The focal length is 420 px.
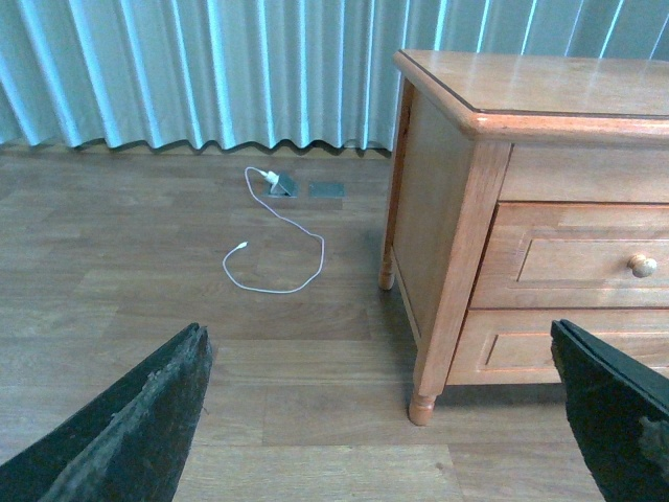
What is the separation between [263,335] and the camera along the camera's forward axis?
2.833ft

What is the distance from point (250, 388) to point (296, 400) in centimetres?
8.8

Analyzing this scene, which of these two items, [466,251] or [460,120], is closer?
[460,120]

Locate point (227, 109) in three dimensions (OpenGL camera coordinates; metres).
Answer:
(-0.428, 0.592, -1.663)

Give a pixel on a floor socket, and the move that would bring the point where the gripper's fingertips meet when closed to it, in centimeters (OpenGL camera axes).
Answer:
[283,185], offset (-18.8, 27.4, -137.5)

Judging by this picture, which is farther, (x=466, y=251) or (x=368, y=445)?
(x=368, y=445)

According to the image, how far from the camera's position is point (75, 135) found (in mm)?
1690

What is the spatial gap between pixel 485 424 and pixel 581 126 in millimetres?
499

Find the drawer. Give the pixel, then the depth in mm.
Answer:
(585,261), 493 mm

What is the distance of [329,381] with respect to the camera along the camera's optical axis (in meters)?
0.765

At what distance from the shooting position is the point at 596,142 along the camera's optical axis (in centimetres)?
39.6

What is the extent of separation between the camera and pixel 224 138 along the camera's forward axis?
172.2cm

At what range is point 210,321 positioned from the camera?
894 millimetres

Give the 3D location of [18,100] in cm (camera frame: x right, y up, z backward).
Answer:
(-122.5, 60.5, -160.1)

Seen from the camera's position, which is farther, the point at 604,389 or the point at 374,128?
the point at 374,128

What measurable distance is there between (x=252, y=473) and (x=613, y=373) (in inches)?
25.10

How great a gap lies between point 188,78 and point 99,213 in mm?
633

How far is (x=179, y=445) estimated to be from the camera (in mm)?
90

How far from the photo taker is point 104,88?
62.47 inches
